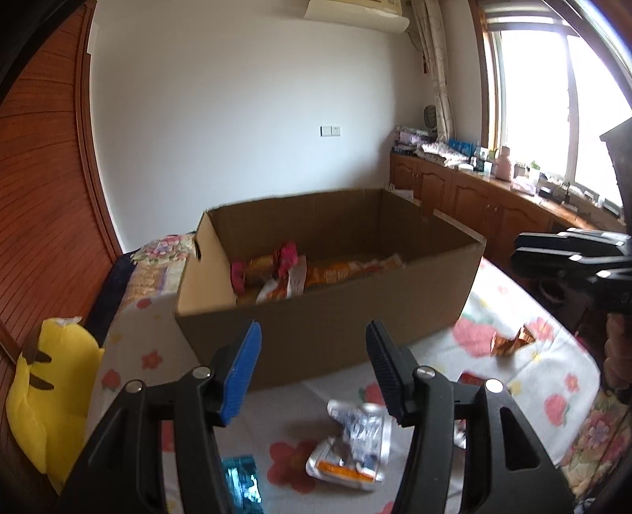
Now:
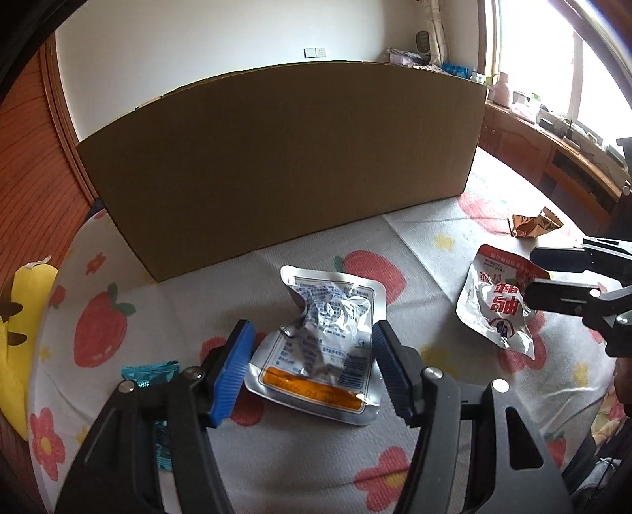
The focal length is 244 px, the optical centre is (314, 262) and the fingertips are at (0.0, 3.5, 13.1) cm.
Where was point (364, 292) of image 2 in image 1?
[377, 414]
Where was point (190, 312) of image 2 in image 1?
[257, 422]
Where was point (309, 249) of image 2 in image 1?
[342, 382]
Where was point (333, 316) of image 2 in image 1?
[358, 433]
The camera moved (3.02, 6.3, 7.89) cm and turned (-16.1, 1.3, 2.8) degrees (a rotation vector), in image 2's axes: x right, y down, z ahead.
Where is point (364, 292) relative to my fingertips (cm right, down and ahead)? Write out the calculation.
Same point in image 1: (377, 414)
Lens distortion: too large to triangulate
Depth by eye ≈ 13.7 cm
Right of the camera = (x - centre x) * depth / focal length = (364 - 314) * 13.7 / 244 = 2.8 cm
Down from the camera = (y - centre y) * depth / focal length = (292 - 262) * 13.7 / 244 = 1.7 cm
From the fingertips = (right, down, depth) - fingertips = (2.8, 1.7, 13.7) - (0.0, 3.5, 13.1) = (2.8, -1.8, 0.6) cm
Between the fingers? maybe
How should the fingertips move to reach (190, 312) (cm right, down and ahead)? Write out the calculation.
Same point in image 1: (257, 422)
Lens distortion: significant, but it mostly cancels in the depth
Corrected for the turn = (257, 422) rotated by (16.1, -1.3, -2.8) degrees = (264, 340)
Disparity in x = 264 - 190 = 74 px
Pixels from centre = 264 - 314 = -50 px
Depth = (focal length * move right - pixels from centre * move ahead) / disparity = (244 * 3.02 - (-50) * 7.89) / 74 = (736.88 - (-394.5)) / 74 = 1131.38 / 74 = 15.3 cm
Right of the camera ≈ -8.6 cm
Down from the camera ≈ 3.5 cm
From the fingertips = (right, down, depth) - fingertips = (-8.6, 3.5, 15.3) - (0.0, 3.5, 13.1) = (-8.6, 0.0, 2.2) cm
Between the fingers? no
